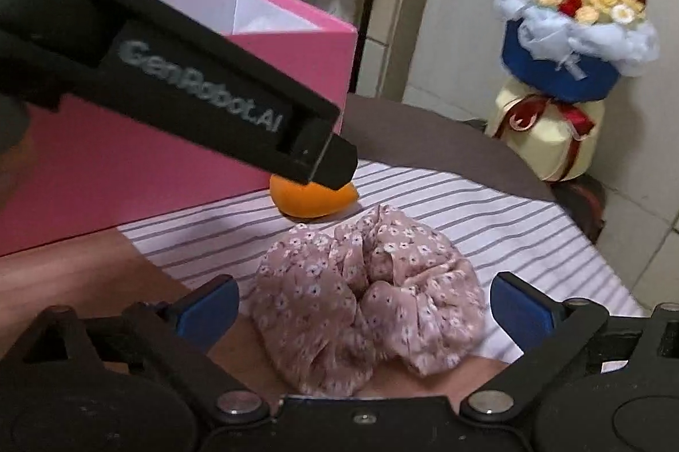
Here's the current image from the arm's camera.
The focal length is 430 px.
(1) If you stood opposite the camera facing the lens, which side is the red pom-pom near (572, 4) on, right or left?
Solution: left
(2) If the pink floral scrunchie and the red pom-pom swapped places, would the pink floral scrunchie look bigger to the camera afterward?
Solution: no
(3) Which way, left or right in the image, would the red pom-pom be shoved if the pink floral scrunchie were pushed straight into it?
Solution: right
